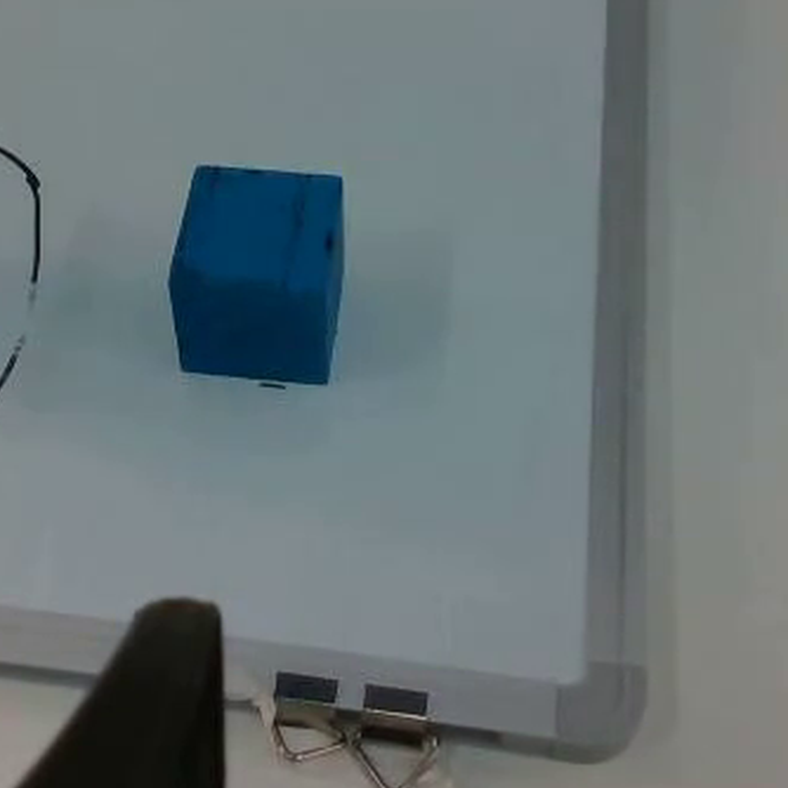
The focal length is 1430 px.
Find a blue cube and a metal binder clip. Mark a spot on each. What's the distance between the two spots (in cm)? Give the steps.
Blue cube: pixel (255, 267), depth ≈ 43.7 cm
Metal binder clip: pixel (303, 697), depth ≈ 39.6 cm
Gap across the image ≈ 12.0 cm
Depth gap = 43.7 - 39.6 = 4.1 cm
Distance = sqrt(gap across the image^2 + depth gap^2) = sqrt(12.0^2 + 4.1^2) = 12.7 cm
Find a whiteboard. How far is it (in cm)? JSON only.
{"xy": [140, 31], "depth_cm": 59.2}
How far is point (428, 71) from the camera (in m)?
0.57
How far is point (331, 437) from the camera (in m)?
0.46
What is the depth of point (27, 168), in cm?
54.2
